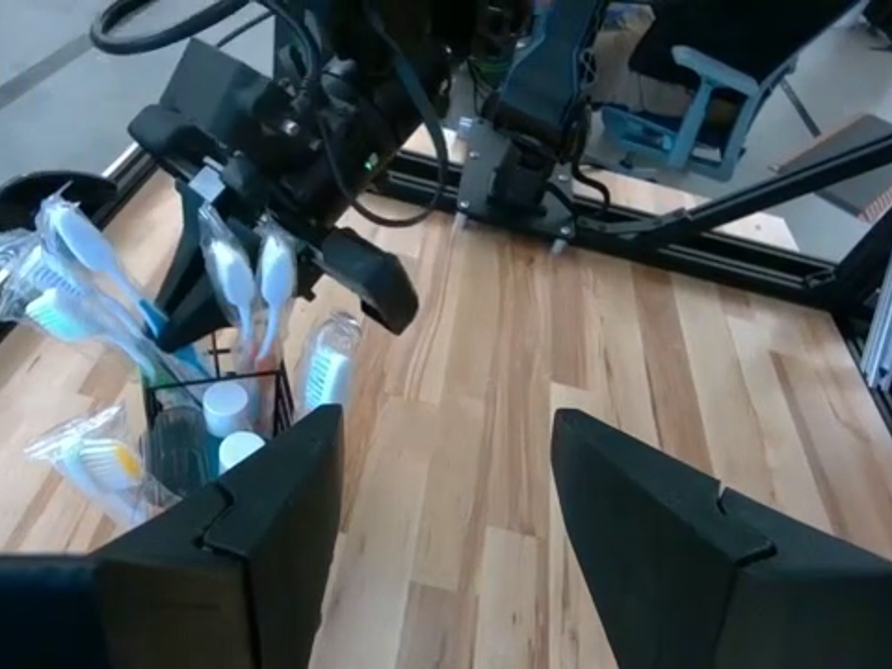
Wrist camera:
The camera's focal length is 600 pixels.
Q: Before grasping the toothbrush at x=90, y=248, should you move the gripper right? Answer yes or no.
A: No
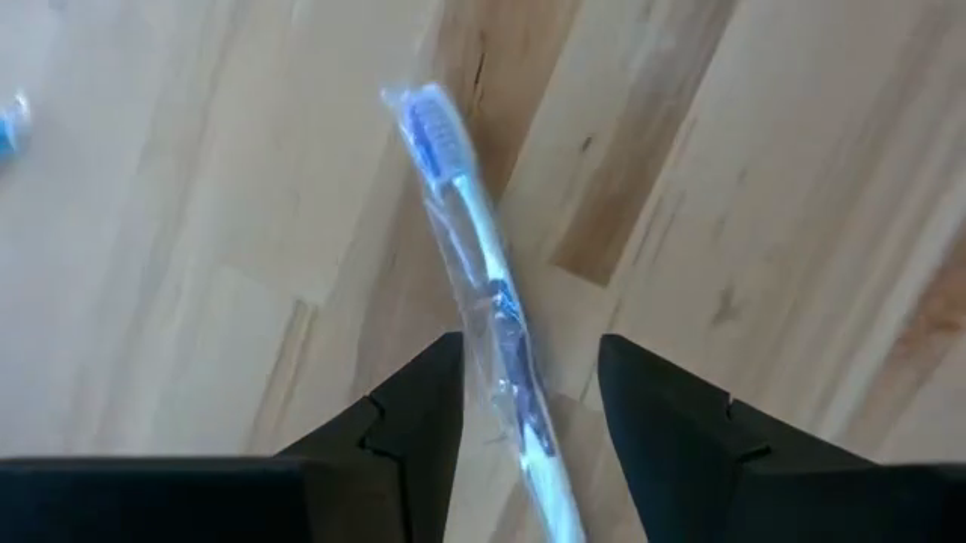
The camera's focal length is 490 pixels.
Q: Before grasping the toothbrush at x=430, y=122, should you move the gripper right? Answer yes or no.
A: No
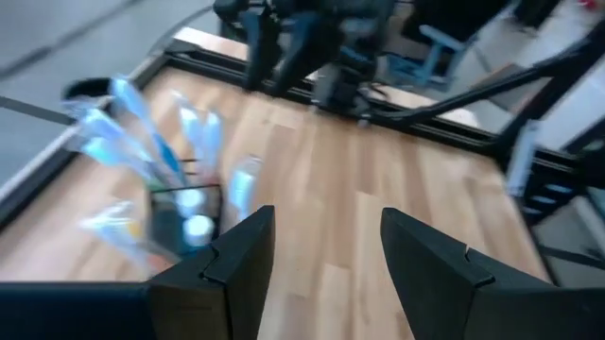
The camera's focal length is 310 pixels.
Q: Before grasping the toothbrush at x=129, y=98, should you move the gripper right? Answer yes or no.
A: No
